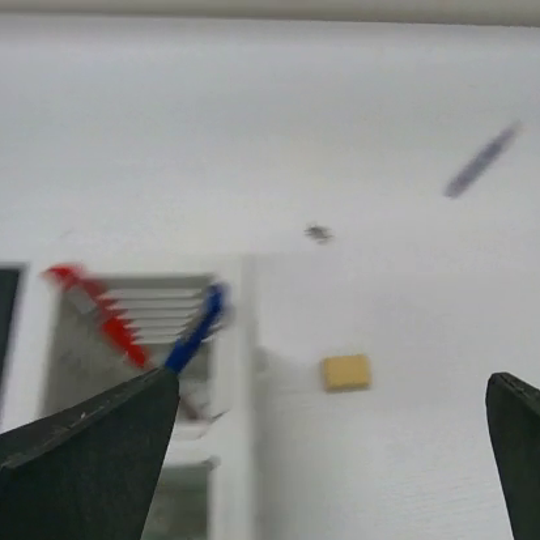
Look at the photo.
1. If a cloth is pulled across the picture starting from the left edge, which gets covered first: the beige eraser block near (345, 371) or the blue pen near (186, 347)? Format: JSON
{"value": "the blue pen"}
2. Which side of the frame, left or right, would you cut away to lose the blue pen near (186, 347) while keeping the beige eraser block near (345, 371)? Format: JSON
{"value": "left"}
